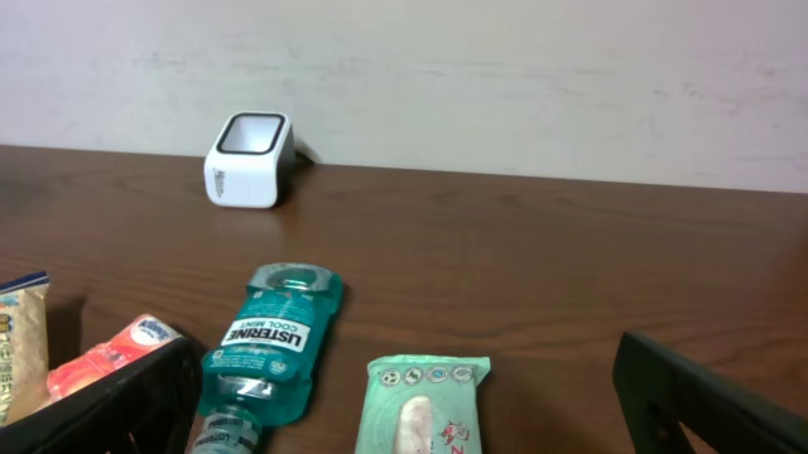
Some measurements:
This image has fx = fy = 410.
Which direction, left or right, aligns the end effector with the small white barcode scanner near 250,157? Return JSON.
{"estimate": "left"}

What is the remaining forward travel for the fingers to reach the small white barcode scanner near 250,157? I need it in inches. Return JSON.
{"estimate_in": 15.5}

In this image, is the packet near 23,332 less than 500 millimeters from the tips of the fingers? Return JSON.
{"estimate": true}

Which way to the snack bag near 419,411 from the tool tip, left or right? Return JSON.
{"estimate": "right"}

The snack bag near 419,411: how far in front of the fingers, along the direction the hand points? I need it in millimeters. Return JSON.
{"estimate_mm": 95}

